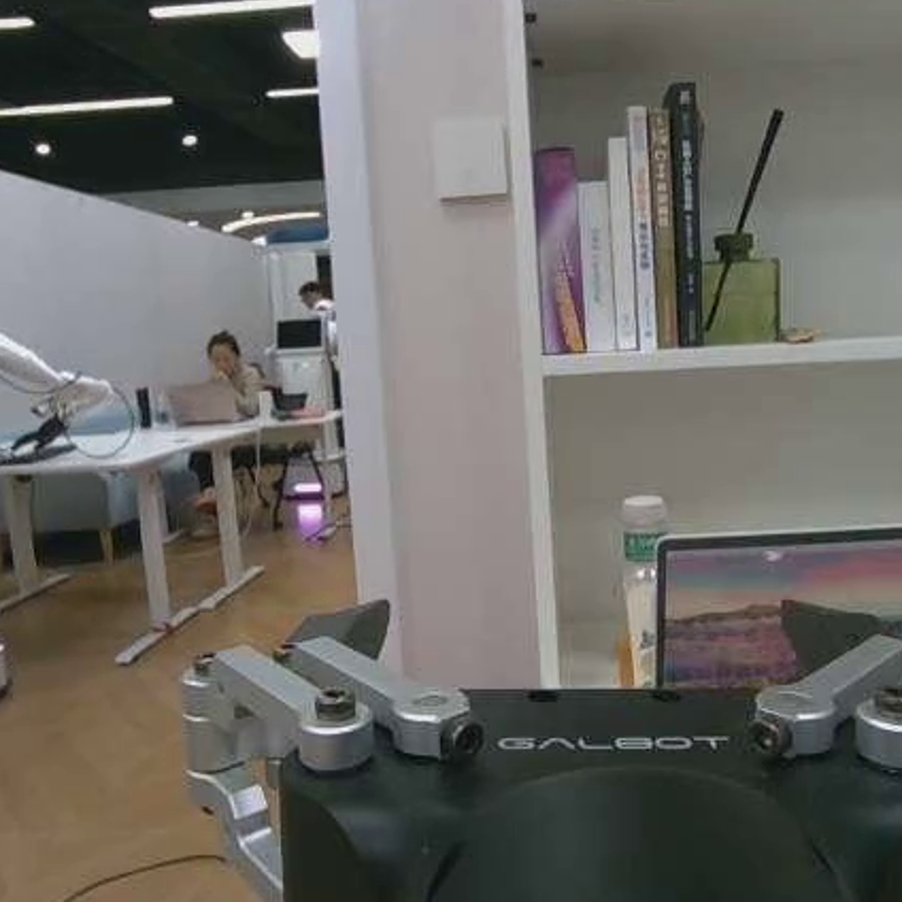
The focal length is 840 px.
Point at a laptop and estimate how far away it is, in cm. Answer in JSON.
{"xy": [196, 403], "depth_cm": 437.1}
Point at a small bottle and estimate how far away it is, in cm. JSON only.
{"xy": [641, 513], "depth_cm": 80.0}
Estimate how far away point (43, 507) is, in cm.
425.6
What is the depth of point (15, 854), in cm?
189.9
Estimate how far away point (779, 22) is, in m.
0.850
